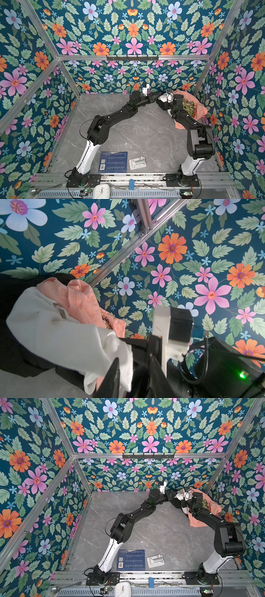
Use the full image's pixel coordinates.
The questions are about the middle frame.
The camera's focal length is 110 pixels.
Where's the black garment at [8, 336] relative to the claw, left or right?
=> Left
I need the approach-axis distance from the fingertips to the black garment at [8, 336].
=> 89 mm
